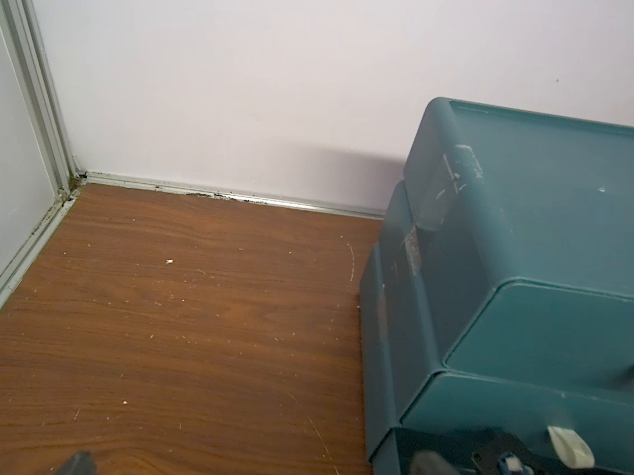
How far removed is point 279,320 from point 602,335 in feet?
0.923

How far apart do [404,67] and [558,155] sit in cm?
24.6

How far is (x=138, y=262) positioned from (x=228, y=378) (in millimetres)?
186

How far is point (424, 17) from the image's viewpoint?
45.9 centimetres

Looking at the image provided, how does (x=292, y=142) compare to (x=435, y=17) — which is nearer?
(x=435, y=17)

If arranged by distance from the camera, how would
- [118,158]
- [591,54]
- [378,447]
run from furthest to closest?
[118,158]
[591,54]
[378,447]

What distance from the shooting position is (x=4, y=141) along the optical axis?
0.399 meters

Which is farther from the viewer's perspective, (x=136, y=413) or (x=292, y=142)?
(x=292, y=142)

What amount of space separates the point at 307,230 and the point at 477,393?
0.330 m

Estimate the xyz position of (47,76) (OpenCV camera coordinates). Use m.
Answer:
(-0.369, -0.207, 0.457)

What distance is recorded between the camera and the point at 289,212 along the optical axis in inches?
22.19

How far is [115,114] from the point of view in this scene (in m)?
0.507

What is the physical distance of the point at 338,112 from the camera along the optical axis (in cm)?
52.3

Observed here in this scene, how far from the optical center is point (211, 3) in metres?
0.434

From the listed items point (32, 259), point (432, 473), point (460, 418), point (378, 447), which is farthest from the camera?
point (32, 259)

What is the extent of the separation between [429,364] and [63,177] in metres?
0.552

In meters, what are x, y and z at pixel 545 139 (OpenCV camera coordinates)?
(0.164, -0.067, 0.314)

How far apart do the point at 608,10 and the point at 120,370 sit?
618mm

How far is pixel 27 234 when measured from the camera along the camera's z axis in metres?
0.451

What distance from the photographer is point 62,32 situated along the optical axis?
0.439m

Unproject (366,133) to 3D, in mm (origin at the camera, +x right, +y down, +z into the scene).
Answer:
(62, -134, 542)

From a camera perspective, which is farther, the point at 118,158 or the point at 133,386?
the point at 118,158

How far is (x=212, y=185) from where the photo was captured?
583mm
